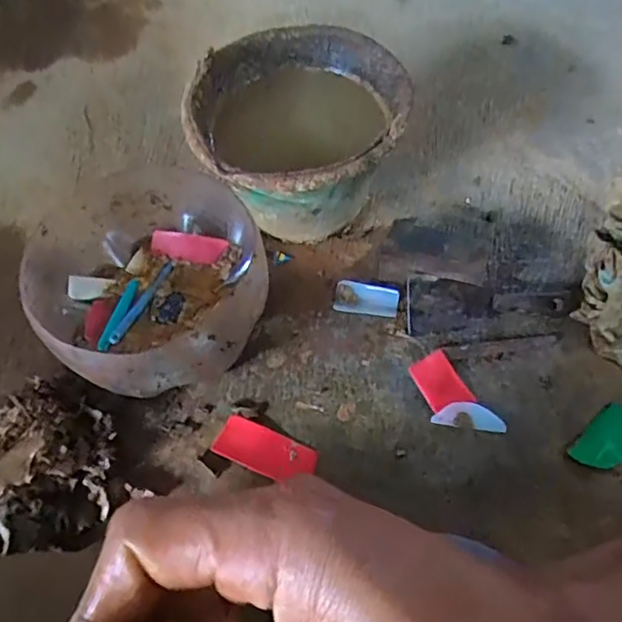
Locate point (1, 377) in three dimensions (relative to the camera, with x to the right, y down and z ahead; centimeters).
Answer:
(-35.4, 7.6, 65.3)

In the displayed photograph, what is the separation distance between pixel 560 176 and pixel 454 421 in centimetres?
39.8

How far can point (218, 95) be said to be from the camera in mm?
719

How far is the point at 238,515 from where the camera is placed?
15.3 cm

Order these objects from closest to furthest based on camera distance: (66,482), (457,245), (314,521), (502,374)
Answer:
(314,521) < (66,482) < (502,374) < (457,245)

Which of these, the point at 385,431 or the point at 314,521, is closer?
the point at 314,521

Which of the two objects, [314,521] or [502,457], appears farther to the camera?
[502,457]

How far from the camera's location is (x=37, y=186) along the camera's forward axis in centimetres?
82.5

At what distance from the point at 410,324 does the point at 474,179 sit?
0.262 meters

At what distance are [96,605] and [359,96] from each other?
27.10 inches

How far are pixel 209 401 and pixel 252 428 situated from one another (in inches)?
2.61

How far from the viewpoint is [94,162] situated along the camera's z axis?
825 mm

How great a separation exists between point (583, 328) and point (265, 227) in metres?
0.399

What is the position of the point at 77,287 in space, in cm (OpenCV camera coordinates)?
(-27.6, -2.8, 67.4)

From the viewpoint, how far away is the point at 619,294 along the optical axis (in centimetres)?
59.7

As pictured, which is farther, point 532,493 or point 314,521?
point 532,493

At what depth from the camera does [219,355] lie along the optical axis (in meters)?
0.566

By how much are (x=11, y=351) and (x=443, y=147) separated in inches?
24.12

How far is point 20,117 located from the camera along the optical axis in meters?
0.904

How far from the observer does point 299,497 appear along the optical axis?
0.512 ft

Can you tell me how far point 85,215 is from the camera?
2.194ft

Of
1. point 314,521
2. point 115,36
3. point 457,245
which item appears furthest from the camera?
point 115,36

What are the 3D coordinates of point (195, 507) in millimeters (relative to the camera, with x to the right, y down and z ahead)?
(-32, 54, 158)
